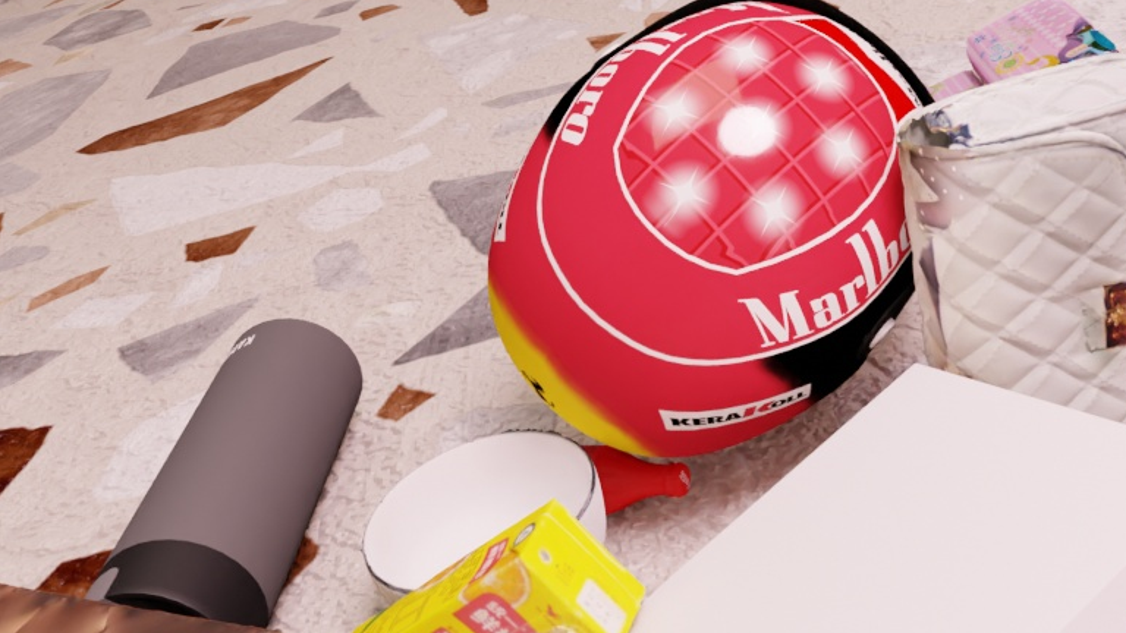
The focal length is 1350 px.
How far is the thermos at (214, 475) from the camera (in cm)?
71.8
